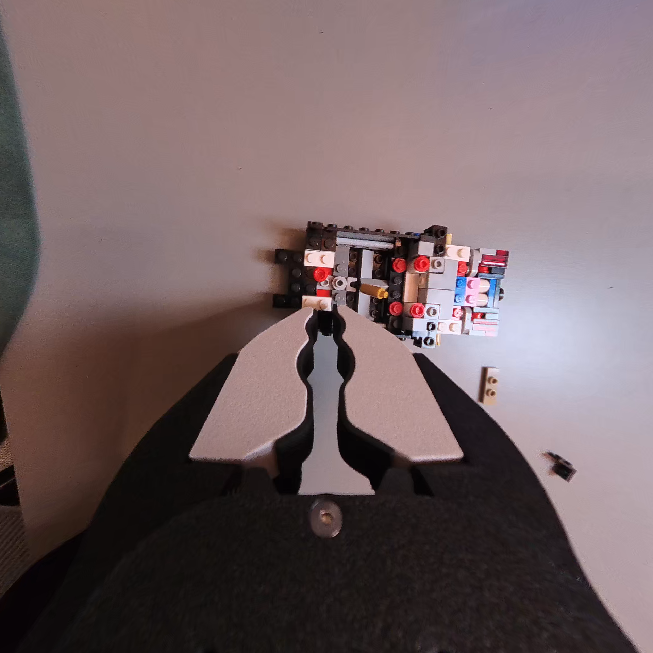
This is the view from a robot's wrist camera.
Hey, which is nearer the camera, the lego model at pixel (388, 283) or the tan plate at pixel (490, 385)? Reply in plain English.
Closer: the lego model

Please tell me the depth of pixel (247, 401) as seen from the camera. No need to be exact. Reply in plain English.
About 8 cm.

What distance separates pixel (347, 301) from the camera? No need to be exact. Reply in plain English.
Maybe 15 cm.

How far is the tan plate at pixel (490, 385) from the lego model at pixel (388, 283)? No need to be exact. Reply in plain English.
10 cm or so.

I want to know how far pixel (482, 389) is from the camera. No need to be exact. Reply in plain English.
Approximately 18 cm.

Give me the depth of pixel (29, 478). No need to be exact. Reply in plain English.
About 16 cm.

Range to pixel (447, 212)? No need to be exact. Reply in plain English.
Somewhere near 17 cm.

